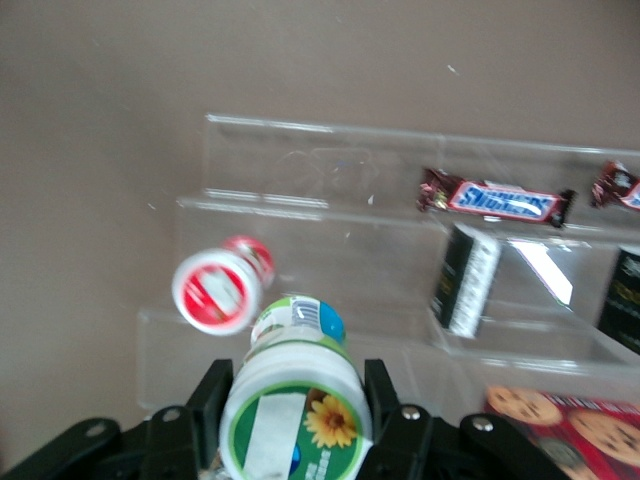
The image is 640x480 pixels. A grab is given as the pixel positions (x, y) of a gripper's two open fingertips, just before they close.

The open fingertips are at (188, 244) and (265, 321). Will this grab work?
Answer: Yes

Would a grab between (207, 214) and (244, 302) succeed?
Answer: No

